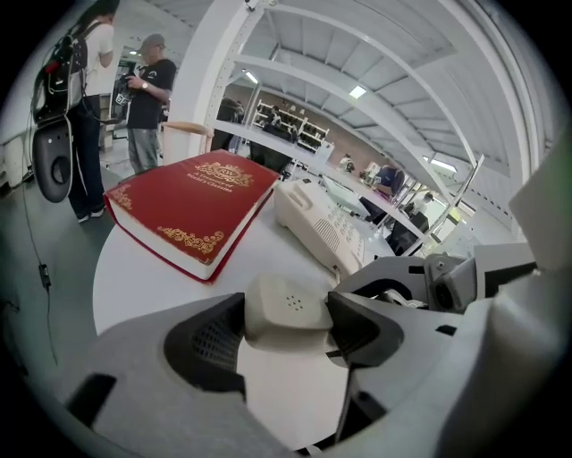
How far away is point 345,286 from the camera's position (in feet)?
0.414

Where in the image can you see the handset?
(289, 308)

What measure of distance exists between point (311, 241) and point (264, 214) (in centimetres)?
10.3

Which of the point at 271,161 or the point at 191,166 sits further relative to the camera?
the point at 271,161

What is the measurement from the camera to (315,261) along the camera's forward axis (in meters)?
0.215

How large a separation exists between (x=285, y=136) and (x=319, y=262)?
1.381 m

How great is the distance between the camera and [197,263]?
9.9cm

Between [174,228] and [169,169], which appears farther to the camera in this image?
[169,169]

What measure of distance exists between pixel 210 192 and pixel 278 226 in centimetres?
12.6

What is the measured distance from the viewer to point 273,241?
212 mm

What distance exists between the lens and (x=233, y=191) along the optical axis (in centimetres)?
18.1

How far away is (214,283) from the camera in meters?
0.130

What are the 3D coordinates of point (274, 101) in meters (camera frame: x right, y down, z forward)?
(-0.369, -4.520, 3.795)

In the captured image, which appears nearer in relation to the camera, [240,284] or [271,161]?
[240,284]

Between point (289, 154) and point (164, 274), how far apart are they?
0.823m

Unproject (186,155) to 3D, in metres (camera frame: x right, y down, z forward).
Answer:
(-0.609, -0.444, 0.664)

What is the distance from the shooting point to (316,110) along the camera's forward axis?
0.979 meters

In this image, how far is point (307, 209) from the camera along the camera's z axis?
0.214 meters
